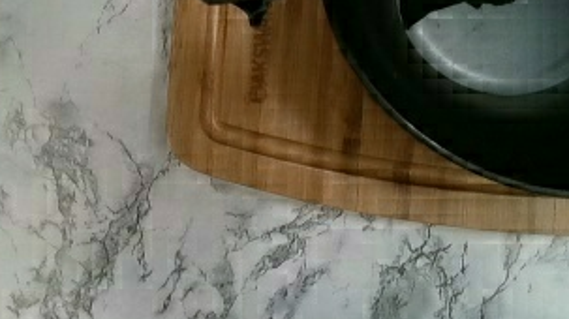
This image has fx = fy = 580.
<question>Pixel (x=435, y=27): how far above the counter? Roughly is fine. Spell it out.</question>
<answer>two centimetres</answer>
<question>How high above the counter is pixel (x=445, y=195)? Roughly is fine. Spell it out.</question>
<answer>two centimetres</answer>
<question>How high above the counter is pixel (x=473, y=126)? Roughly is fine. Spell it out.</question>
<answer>three centimetres</answer>
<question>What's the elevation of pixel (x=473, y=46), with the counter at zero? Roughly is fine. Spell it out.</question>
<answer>two centimetres</answer>
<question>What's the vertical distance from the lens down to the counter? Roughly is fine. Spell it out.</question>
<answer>twenty-seven centimetres</answer>
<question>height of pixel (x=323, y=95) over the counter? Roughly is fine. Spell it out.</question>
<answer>two centimetres</answer>
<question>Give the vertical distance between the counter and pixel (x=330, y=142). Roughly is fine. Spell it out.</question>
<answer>two centimetres</answer>
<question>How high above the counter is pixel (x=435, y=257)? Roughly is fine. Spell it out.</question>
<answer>zero centimetres</answer>
